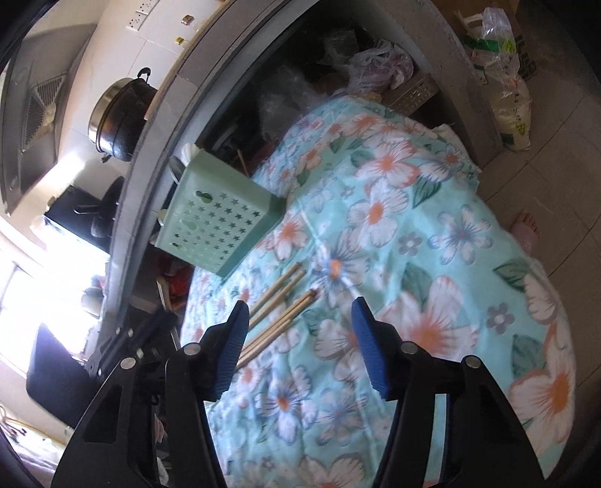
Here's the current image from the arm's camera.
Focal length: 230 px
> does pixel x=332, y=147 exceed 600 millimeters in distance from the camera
Nope
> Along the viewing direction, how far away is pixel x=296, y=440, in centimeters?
About 13.1 centimeters from the camera.
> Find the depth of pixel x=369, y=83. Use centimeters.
Around 45.4 centimeters.
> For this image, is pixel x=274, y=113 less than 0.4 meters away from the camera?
Nope
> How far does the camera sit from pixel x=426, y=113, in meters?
Depth: 0.470 meters.
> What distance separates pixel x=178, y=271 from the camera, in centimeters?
Roughly 106.7 centimeters.
